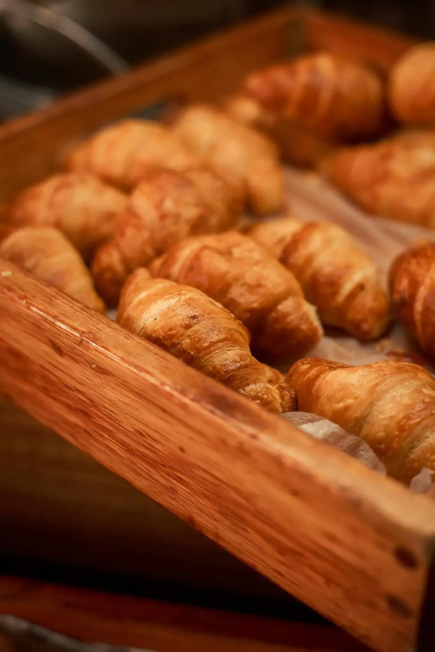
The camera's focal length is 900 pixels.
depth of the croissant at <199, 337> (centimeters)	47.3
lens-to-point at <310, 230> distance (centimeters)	55.8
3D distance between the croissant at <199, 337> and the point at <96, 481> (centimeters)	13.8
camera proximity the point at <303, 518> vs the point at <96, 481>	point at <303, 518>
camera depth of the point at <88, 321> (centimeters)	45.3
